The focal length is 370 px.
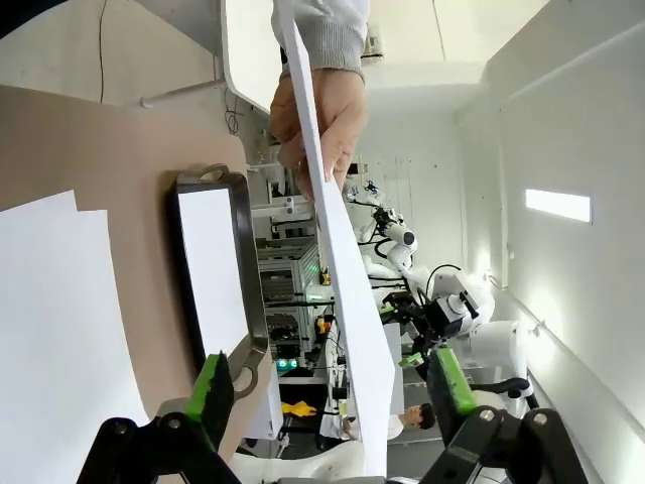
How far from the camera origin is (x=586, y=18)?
158.2cm

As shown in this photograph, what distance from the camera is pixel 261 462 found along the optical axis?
75.9cm

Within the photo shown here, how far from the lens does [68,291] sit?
28.1 cm

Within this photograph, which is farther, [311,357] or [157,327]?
[311,357]

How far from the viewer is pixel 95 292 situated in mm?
319

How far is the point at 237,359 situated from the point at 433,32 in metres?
4.53

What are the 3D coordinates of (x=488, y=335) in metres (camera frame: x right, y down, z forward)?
(0.342, 0.185, 0.678)

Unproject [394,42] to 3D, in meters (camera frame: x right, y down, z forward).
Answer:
(0.911, -2.525, 4.005)

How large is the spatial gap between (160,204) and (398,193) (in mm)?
4938

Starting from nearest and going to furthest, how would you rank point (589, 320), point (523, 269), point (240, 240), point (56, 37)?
point (240, 240) < point (56, 37) < point (589, 320) < point (523, 269)

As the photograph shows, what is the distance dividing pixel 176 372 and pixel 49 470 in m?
0.26

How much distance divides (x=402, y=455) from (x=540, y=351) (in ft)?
6.50

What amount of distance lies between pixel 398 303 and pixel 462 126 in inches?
198.39

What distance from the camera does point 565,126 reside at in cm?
226.0

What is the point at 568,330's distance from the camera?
96.83 inches

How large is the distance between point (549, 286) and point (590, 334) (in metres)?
0.75

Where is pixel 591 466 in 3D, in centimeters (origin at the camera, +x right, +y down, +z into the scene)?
(200.5, 164.8, 178.3)

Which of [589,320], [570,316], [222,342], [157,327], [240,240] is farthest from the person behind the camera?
[570,316]

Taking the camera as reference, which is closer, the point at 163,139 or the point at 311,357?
the point at 163,139

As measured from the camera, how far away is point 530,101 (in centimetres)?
277.4

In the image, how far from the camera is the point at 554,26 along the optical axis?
2016mm

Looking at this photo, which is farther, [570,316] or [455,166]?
[455,166]

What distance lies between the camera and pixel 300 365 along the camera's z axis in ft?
8.39
